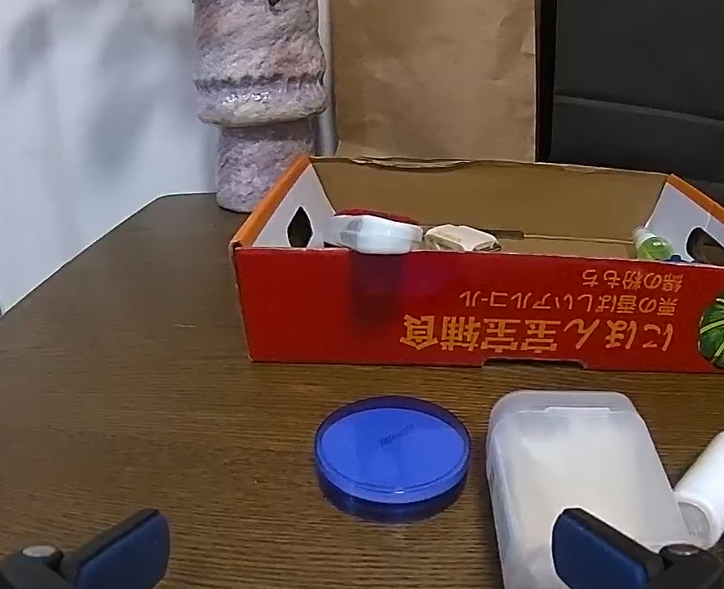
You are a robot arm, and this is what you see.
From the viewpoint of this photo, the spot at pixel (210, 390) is three hundred twenty-two millimetres away.
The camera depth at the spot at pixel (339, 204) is five hundred thirty-seven millimetres.
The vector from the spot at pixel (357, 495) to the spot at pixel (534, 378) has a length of one hundred forty millimetres.
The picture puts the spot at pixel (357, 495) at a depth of two hundred thirty millimetres.
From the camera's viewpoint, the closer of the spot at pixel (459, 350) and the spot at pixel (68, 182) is the spot at pixel (459, 350).
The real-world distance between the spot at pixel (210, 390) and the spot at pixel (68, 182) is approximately five hundred eighty-one millimetres.
